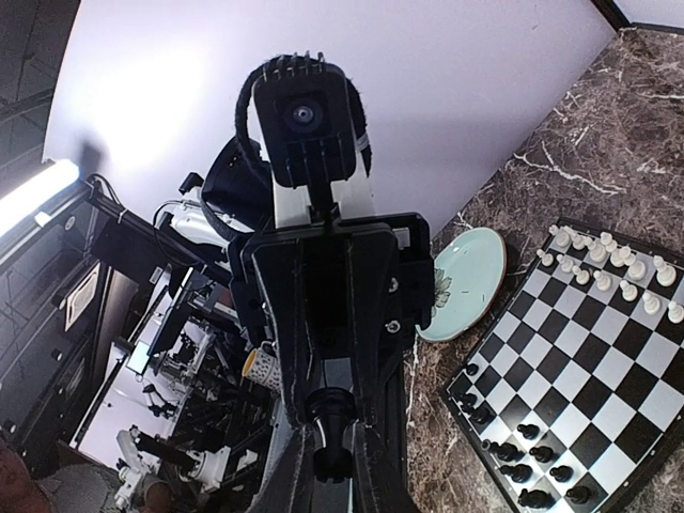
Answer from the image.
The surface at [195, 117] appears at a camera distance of 67.0 centimeters.
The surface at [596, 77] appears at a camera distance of 46.2 centimeters.
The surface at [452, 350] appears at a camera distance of 49.9 centimeters.
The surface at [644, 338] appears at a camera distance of 23.4 centimeters.
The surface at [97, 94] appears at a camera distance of 64.9 centimeters.
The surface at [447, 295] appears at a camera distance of 56.6 centimeters.
